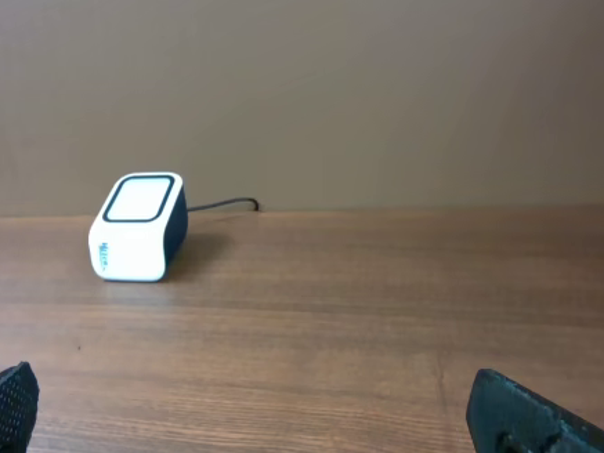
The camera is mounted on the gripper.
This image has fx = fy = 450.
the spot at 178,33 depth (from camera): 21.2 in
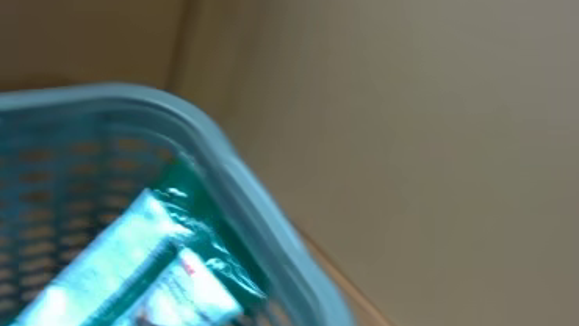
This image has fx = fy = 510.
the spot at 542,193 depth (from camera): 19.4 in
